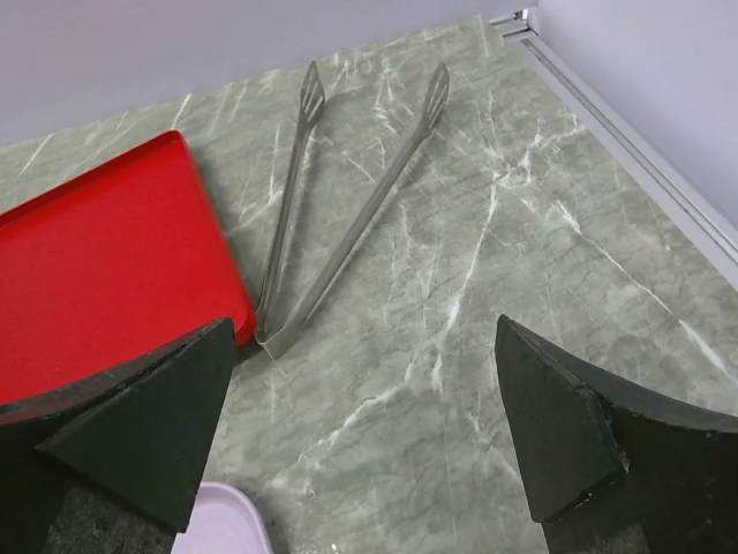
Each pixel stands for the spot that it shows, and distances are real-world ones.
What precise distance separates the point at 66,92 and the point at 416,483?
490 millimetres

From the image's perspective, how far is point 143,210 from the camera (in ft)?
1.21

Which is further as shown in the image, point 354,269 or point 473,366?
point 354,269

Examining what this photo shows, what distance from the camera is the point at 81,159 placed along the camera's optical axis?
1.423ft

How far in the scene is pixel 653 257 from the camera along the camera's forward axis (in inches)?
10.96

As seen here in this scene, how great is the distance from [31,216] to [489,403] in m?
0.41

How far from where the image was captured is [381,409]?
0.25m

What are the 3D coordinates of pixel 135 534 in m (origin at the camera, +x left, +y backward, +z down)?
(0.050, -0.092, 0.053)

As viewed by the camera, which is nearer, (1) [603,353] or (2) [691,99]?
(1) [603,353]

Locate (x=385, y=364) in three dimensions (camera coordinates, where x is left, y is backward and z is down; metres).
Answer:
(-0.005, -0.261, 0.051)

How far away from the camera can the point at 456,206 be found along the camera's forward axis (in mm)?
327

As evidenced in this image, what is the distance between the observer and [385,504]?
0.714 ft

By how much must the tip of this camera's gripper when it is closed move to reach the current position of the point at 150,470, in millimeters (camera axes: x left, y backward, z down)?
(44, 52, 24)

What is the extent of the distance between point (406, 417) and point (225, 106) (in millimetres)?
362

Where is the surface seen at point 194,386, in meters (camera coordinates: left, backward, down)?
(0.049, -0.120, 0.029)

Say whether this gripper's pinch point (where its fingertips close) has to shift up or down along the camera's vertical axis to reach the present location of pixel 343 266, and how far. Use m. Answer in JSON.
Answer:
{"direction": "up", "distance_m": 0.025}

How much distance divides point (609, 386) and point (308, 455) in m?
0.18

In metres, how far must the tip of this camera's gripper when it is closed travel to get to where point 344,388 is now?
0.12

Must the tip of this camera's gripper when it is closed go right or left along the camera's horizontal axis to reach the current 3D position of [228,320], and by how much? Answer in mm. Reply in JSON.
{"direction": "left", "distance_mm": 45}

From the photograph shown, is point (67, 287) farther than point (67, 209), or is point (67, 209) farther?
point (67, 209)

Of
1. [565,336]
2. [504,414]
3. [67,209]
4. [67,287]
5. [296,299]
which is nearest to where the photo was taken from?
[504,414]

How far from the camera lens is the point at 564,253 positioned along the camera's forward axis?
289 millimetres

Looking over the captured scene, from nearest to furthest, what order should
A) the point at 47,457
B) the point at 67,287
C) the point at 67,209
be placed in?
1. the point at 47,457
2. the point at 67,287
3. the point at 67,209

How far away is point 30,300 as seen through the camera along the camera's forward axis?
32.7cm

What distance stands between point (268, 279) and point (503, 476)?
0.19 m

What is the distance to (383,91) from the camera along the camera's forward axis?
0.43 metres

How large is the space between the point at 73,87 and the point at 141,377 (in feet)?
1.56
